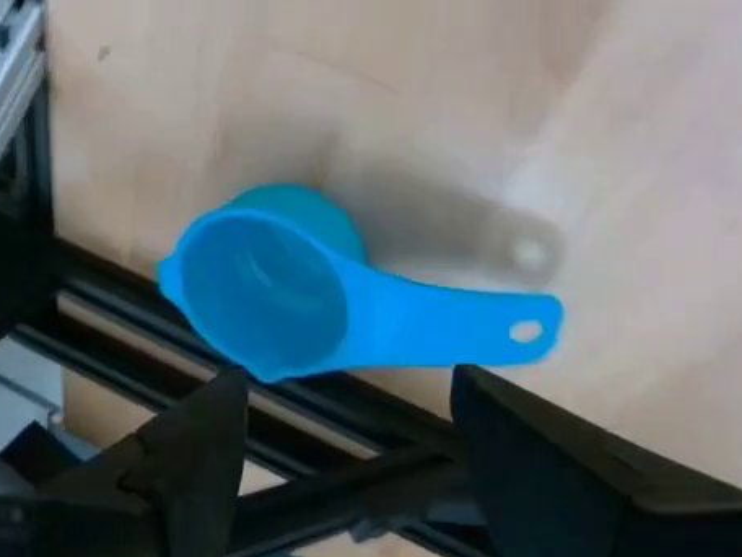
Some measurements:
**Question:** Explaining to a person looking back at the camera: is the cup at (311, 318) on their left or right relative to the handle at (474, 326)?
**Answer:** right

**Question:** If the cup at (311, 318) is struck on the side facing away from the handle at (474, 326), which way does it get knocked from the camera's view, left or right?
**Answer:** right

